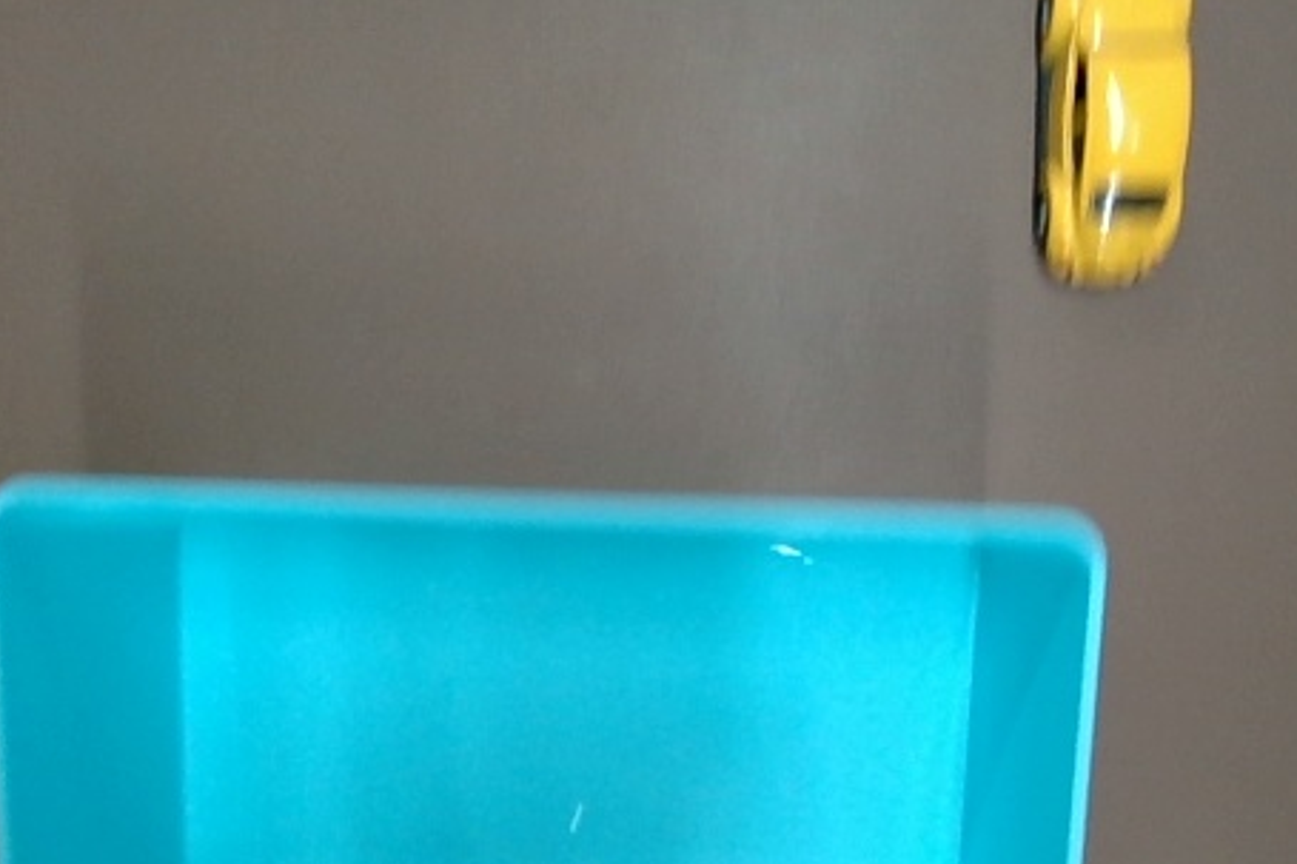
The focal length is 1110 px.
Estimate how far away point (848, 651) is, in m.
0.415
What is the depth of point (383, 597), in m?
0.412
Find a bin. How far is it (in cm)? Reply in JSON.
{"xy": [540, 757], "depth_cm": 42.0}
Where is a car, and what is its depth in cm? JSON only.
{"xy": [1118, 118], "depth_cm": 35.6}
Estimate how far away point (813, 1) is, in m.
0.389
